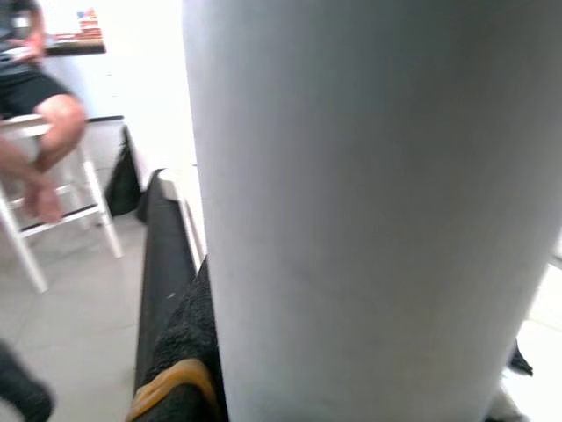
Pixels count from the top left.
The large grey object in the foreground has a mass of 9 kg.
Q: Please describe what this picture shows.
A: A large, smooth grey object fills much of the foreground, while a barefoot person in dark shorts sits on a white stool at the left of a bright room with a pale floor.
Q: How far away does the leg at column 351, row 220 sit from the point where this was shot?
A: 0.051 m or so.
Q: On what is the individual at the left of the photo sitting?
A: A white stool
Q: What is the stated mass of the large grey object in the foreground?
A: 9 kg
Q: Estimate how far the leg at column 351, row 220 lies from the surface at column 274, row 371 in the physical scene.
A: They're about 0.033 m apart.
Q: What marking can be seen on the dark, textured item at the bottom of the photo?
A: A tan-orange band
